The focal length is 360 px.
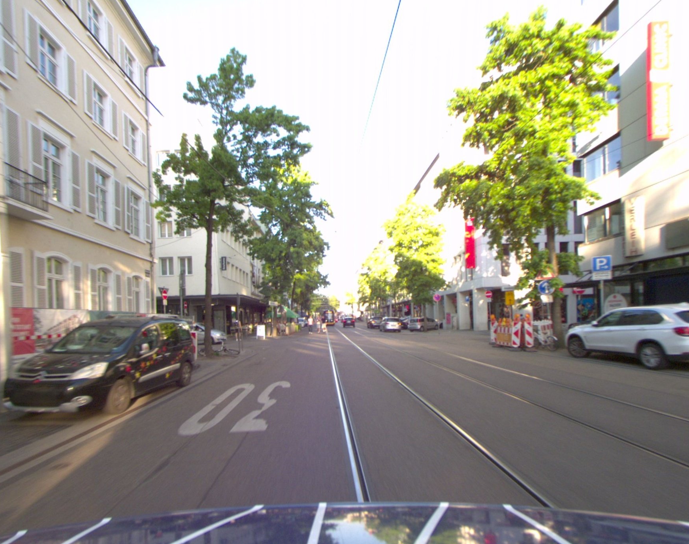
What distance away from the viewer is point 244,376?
10484 millimetres

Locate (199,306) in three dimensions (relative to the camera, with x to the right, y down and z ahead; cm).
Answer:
(-1315, 316, 3148)

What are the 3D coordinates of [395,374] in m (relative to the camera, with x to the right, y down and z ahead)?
(1.43, 2.97, 10.16)

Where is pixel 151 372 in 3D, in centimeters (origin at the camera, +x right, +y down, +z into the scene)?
(-405, 208, 706)

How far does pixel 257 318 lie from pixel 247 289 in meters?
8.23

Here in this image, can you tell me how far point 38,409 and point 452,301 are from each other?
39414 mm

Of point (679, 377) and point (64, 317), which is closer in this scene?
point (679, 377)

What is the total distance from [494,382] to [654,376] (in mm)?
4658

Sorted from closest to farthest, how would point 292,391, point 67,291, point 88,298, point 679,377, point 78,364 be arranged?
point 78,364
point 292,391
point 679,377
point 67,291
point 88,298

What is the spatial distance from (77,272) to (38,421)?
8.69 m

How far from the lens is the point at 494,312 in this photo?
37.4 meters

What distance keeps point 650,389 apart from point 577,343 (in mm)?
5352

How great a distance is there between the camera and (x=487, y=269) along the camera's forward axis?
3174 centimetres

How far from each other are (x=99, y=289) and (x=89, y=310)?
4.61ft

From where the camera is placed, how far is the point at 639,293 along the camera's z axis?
65.0ft

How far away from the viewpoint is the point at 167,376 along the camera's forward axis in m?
7.63

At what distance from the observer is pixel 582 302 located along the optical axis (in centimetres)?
3211

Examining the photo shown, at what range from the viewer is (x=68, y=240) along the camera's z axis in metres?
12.6

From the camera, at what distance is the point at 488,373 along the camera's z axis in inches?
393

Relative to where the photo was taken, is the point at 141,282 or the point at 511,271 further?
the point at 511,271

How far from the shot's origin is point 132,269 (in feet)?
55.1

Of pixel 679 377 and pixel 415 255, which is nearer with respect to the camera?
pixel 679 377

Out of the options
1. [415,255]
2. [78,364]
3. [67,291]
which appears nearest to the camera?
[78,364]
